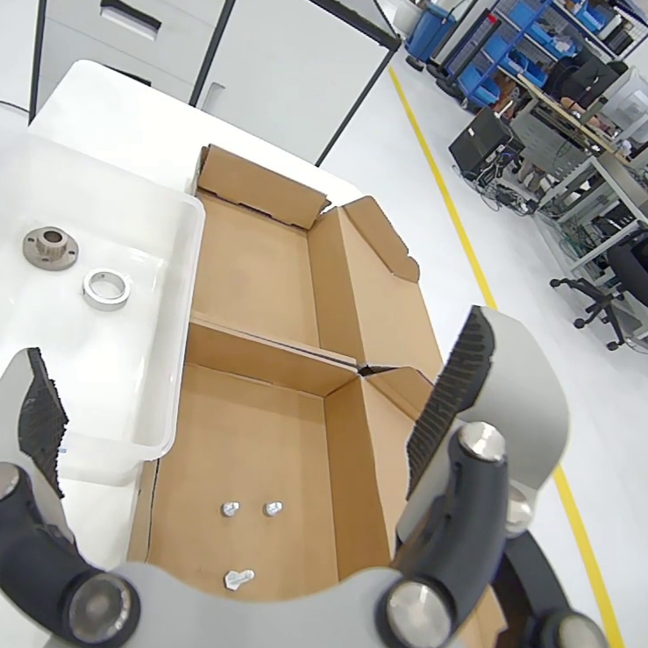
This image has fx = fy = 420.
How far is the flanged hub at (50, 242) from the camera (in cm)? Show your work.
Physical size ≈ 4.7 cm
Opposite edges: (50, 227), (50, 270)
Size in the image = 270 − 227 = 43 px
Depth = focal length × physical size ÷ size in the image = 420 × 4.7 ÷ 43 = 45.9 cm
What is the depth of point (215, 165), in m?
0.62
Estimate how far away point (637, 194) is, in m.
3.20
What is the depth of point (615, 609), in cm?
154.9
